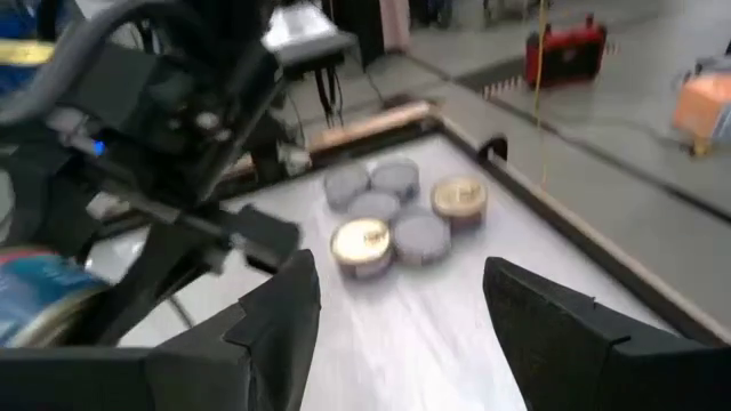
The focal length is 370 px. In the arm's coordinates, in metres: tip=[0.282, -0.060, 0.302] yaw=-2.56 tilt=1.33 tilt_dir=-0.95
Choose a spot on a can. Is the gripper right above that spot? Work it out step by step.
Can: pixel (361, 249)
Spot straight below the gripper: below the picture
Error right in the picture ≈ -0.067 m
Error up in the picture ≈ 0.304 m
Picture right, in the arm's axes = (cos(yaw), sin(yaw)) = (cos(-2.56), sin(-2.56)) = (-0.836, -0.549)
Picture up, in the arm's axes = (-sin(yaw), cos(yaw)) = (0.549, -0.836)
Move = error right × picture right + error up × picture up = -0.067 × (-0.836, -0.549) + 0.304 × (0.549, -0.836) = (0.223, -0.217) m
New position = tip + move = (0.282, -0.060) + (0.223, -0.217) = (0.505, -0.277) m
Length of the move = √(0.223² + (-0.217)²) = 0.311 m
Lined up (within 0.02 m)? 0.311 ≥ 0.02, so no
